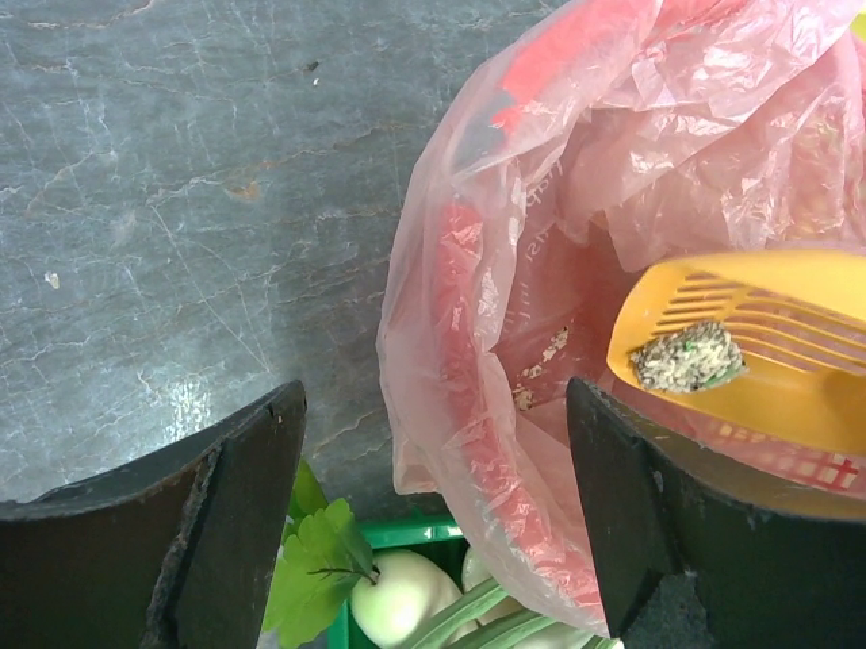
If this image were projected onto a see-through screen, is the pink bag located at 644,131 on the left or right for viewers on the projector's side?
Options: right | left
right
Suppose the pink bag located at 644,131 and a cup placed at the exact middle of the image trade positions. Which way does the pink bag located at 644,131 travel, left or right?
Options: left | right
left
